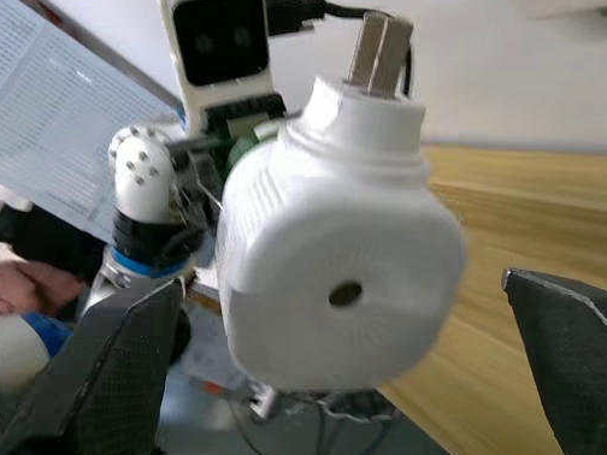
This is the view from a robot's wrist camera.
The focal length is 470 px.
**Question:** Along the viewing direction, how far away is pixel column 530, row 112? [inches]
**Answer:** Pixel column 530, row 112 sits about 17.6 in away.

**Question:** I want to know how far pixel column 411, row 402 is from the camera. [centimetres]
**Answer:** About 43.0 cm.

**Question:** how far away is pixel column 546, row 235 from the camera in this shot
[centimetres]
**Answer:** It's about 42.2 cm away.

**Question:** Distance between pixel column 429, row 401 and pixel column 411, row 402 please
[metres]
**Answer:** Roughly 0.020 m in a straight line.

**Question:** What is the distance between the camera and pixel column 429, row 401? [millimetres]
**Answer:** Around 417 mm.

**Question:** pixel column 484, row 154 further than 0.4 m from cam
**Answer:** Yes.

